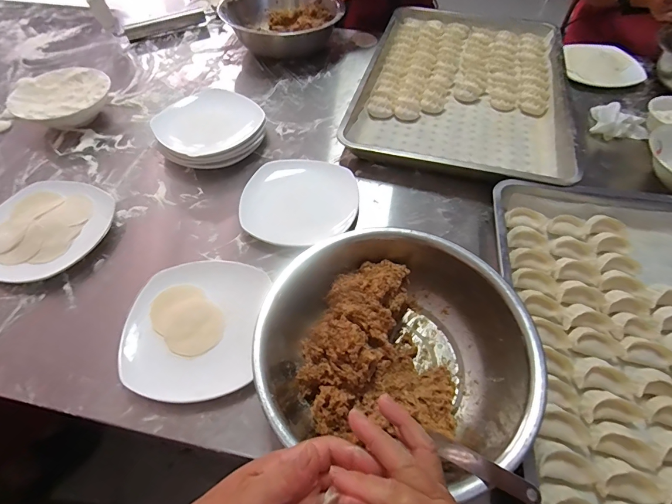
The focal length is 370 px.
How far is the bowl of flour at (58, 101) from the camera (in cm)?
71.3
